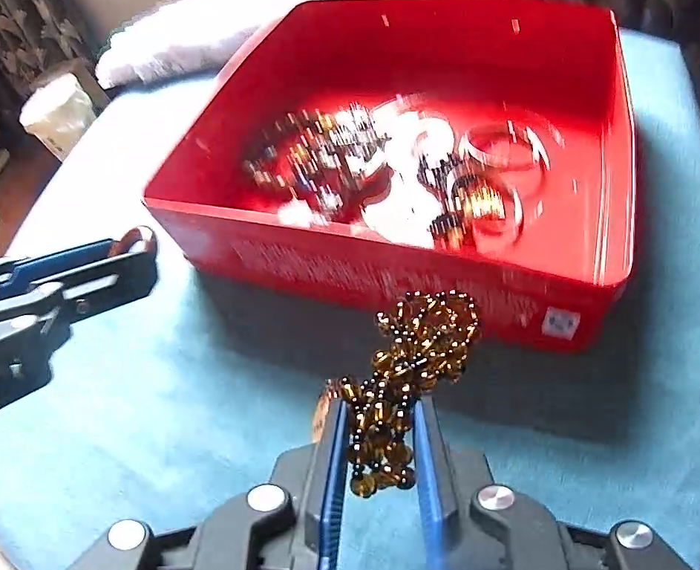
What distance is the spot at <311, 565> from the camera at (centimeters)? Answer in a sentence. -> Seen from the camera, the spot at <311, 565> lies at a depth of 6.4 centimeters.
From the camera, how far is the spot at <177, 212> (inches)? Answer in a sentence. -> In this image, the depth of the spot at <177, 212> is roughly 8.6 inches.
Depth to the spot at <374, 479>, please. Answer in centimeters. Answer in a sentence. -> The camera is separated from the spot at <374, 479> by 11.7 centimeters.
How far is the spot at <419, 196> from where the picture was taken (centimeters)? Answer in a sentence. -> The z-distance from the camera to the spot at <419, 196> is 27.0 centimeters.
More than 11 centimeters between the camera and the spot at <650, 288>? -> Yes.
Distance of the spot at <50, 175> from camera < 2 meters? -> Yes.
